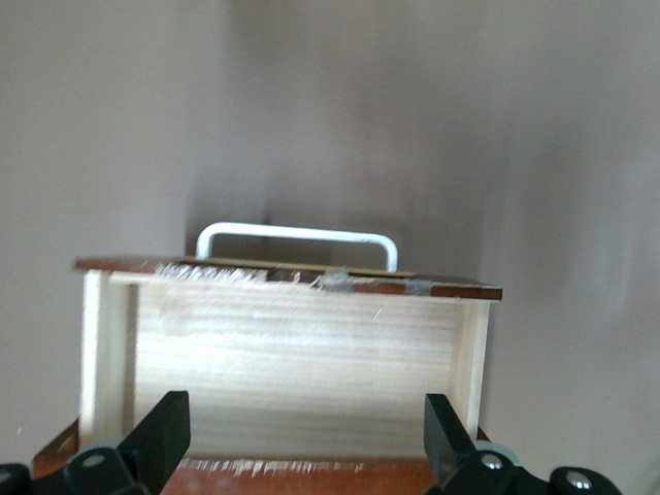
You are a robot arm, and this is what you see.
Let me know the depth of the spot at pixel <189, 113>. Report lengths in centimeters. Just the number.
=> 46.1
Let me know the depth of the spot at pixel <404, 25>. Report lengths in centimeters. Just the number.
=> 46.1
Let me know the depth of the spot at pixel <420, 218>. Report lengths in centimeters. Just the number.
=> 48.5
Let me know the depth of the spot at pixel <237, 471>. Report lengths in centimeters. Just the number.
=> 28.6
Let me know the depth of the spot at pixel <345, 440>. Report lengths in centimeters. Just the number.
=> 36.6
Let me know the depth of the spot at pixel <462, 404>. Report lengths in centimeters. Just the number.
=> 34.2
